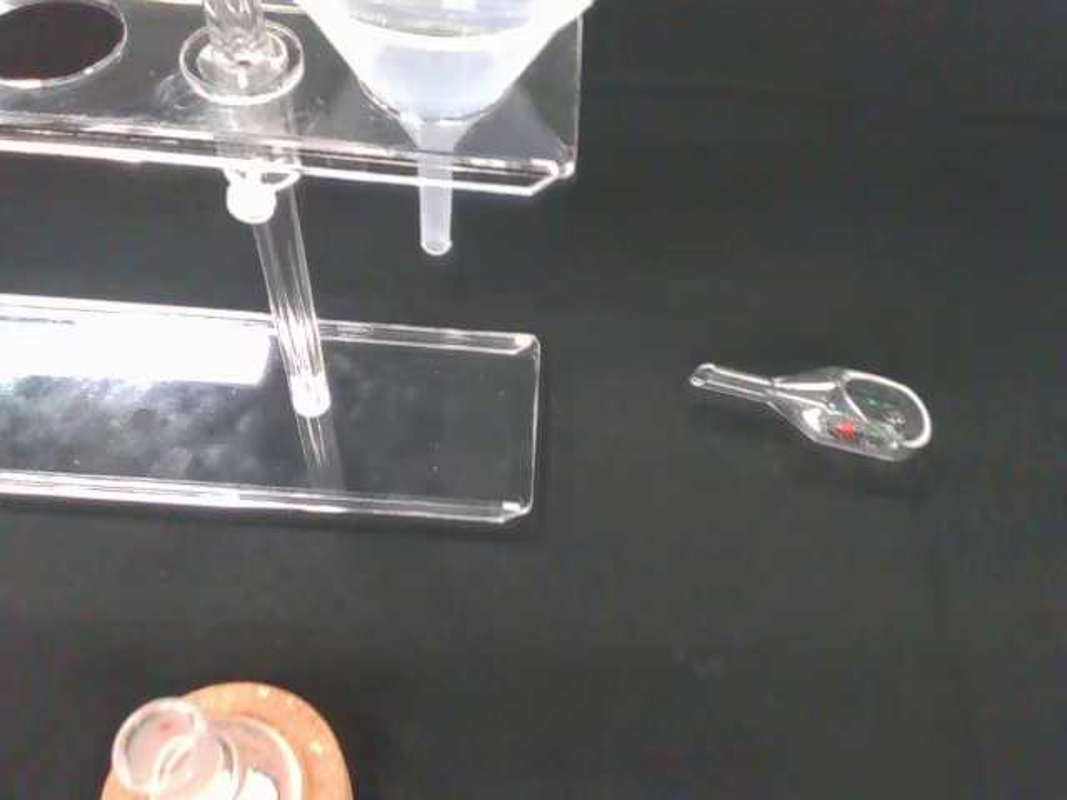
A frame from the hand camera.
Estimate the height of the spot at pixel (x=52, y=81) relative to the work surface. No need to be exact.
18 cm.
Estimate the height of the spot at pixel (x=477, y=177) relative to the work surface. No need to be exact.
18 cm.
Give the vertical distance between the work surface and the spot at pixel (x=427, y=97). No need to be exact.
20 cm.
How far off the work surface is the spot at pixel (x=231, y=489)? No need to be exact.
0 cm.
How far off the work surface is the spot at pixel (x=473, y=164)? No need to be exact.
18 cm.
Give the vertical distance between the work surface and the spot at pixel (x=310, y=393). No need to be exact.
2 cm.
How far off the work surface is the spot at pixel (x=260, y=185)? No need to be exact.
16 cm.
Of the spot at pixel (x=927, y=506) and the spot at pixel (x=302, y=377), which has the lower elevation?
The spot at pixel (x=927, y=506).
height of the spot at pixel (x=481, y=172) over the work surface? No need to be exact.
18 cm.
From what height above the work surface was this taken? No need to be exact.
38 cm.
